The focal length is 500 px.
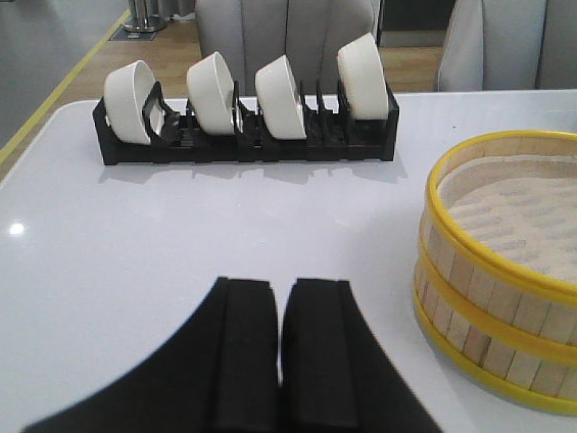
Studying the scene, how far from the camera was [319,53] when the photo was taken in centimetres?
140.5

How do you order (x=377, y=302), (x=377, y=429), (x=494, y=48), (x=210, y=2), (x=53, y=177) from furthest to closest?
(x=210, y=2) → (x=494, y=48) → (x=53, y=177) → (x=377, y=302) → (x=377, y=429)

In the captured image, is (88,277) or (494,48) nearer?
(88,277)

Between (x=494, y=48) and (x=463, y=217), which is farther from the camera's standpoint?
(x=494, y=48)

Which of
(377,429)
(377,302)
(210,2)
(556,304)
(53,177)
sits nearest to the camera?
(377,429)

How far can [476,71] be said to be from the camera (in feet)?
3.21

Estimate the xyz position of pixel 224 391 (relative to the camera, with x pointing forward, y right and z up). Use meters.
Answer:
(0.080, -0.010, -0.027)

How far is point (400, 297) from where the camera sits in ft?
1.61

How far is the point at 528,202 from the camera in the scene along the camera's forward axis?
1.446 feet

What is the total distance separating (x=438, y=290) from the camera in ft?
1.38

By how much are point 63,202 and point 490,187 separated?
0.49 metres

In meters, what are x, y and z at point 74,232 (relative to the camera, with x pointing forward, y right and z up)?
(0.572, -0.245, -0.018)

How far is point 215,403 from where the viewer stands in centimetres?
7.7

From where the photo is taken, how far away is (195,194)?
2.080ft

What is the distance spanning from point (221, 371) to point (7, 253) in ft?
1.78

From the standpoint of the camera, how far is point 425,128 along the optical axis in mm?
776

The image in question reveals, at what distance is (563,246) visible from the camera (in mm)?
394

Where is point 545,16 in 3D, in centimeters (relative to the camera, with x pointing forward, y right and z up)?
(100.2, 51.2, 39.8)

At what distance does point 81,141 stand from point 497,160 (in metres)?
0.58

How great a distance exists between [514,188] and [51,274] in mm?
459

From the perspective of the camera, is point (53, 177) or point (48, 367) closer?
point (48, 367)

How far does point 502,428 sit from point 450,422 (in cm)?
3.8

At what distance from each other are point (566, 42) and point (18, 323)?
1.06 meters
